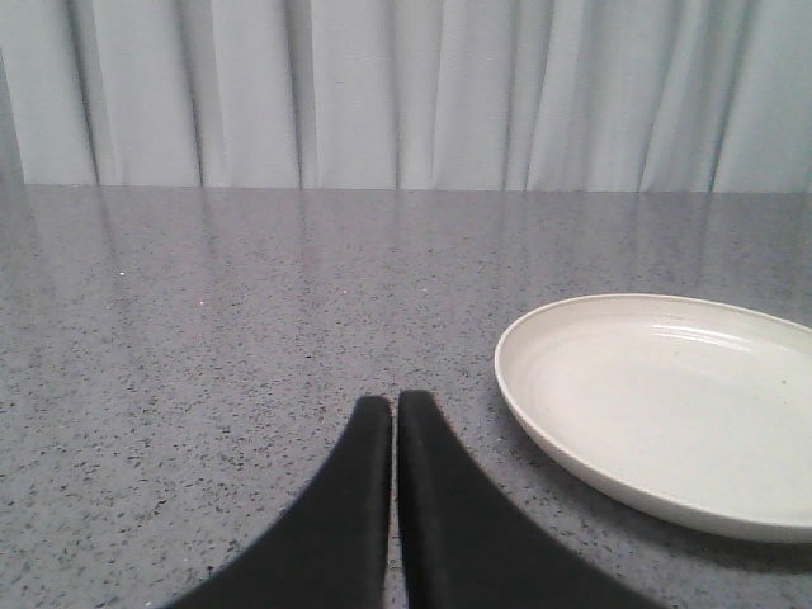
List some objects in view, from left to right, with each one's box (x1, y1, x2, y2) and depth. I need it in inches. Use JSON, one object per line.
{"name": "white curtain", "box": [0, 0, 812, 192], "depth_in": 28.0}
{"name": "white plate", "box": [495, 294, 812, 542], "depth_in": 12.4}

